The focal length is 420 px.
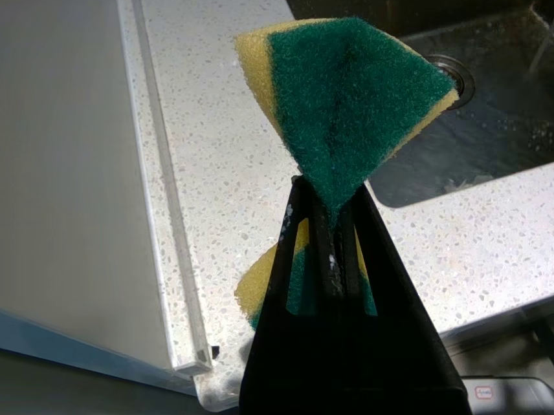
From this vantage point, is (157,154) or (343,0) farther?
(343,0)

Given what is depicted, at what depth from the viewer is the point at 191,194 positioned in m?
0.329

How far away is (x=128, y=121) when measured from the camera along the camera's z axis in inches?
13.08

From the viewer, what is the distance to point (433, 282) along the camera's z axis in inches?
11.11

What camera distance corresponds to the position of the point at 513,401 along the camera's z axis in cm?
77.5

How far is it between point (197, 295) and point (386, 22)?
56.8 centimetres

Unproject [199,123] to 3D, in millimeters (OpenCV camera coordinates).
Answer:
(-65, -71, 356)

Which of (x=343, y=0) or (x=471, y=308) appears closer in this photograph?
(x=471, y=308)

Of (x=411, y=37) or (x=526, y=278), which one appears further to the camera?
(x=411, y=37)

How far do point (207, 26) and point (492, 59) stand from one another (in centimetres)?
50.6

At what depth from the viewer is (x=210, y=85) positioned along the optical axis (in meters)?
0.374

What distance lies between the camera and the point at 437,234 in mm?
298

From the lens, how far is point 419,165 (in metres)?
0.595

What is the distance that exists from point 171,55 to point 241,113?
9.5cm

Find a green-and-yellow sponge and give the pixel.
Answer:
(348, 95)

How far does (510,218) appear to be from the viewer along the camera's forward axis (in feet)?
1.007

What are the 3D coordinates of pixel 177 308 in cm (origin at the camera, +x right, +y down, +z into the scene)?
(-6.3, 6.4, 27.2)

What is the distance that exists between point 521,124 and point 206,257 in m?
0.545
